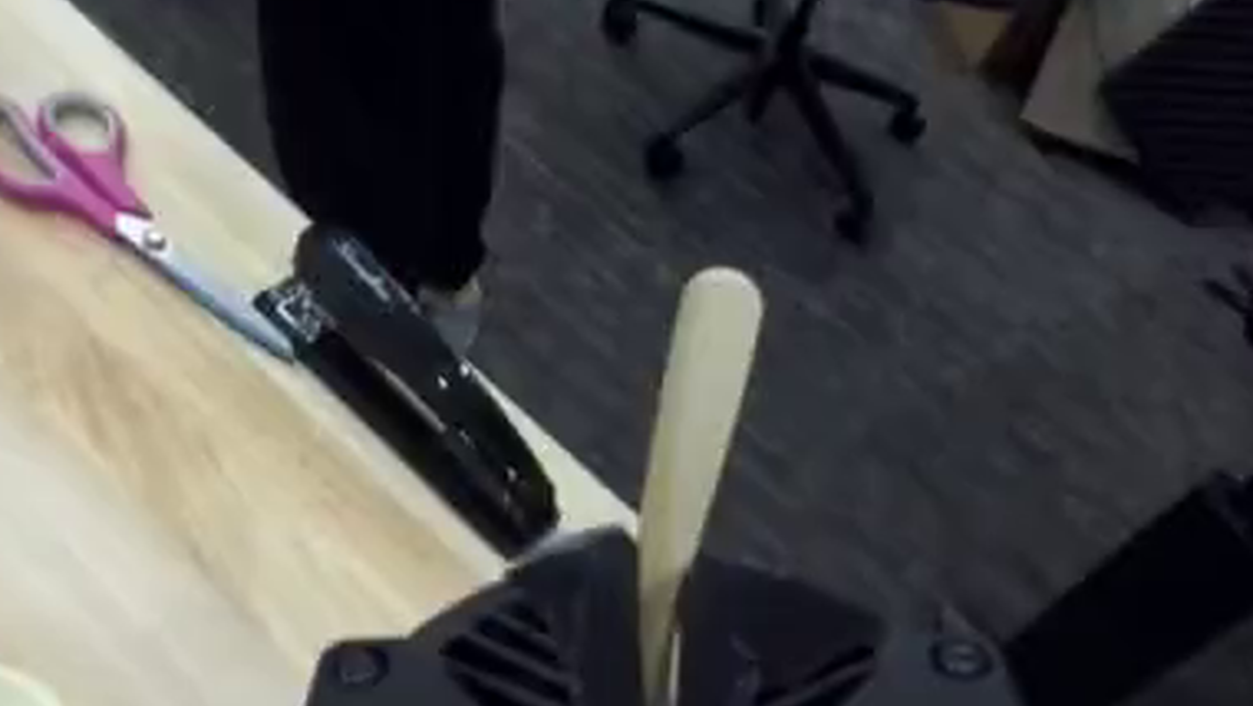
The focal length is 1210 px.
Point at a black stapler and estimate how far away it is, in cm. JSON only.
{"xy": [377, 354], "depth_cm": 55.6}
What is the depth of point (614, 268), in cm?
202.3
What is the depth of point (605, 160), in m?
2.17
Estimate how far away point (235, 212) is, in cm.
62.7
